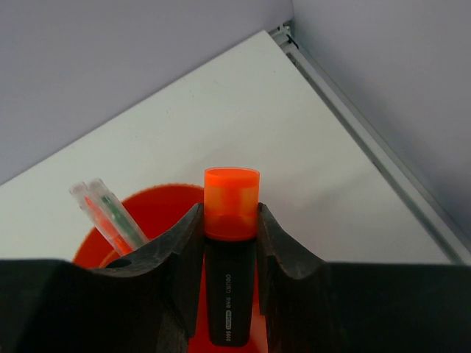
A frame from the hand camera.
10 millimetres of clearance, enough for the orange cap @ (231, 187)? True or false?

False.

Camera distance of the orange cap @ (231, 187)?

127 millimetres.

